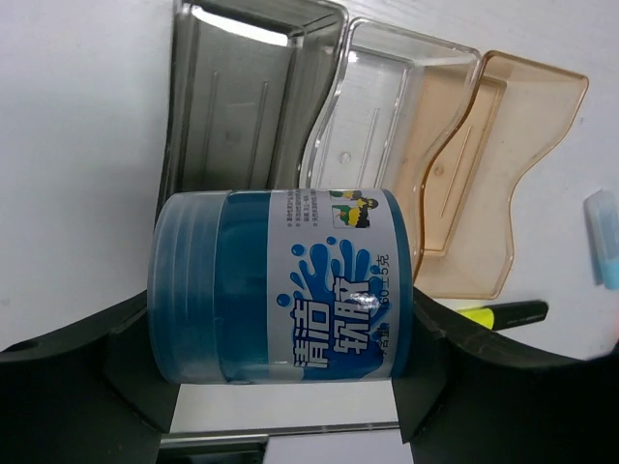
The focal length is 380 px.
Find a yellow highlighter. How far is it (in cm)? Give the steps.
Position in the image: (508, 314)
Endpoints: (502, 303), (505, 327)
Apparent size = sqrt((505 - 502)**2 + (327 - 303)**2) = 24 px
Physical size ~ 2.4 cm
Depth = focal length * physical size / apparent size = 380 * 2.4 / 24 = 38.0 cm
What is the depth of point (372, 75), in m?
0.26
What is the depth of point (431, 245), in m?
0.33
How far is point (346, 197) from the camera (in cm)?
11.1
